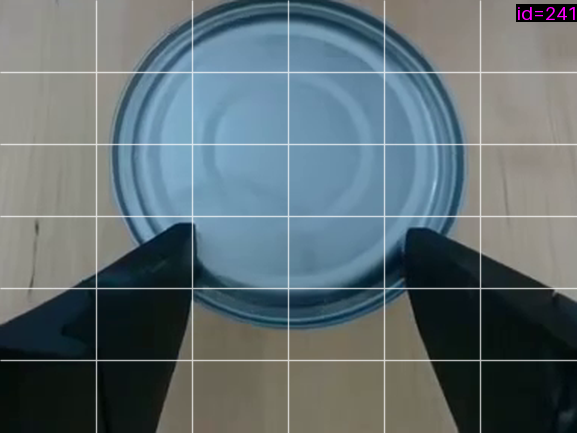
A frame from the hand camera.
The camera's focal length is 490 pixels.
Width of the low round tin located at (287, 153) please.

0.075 meters

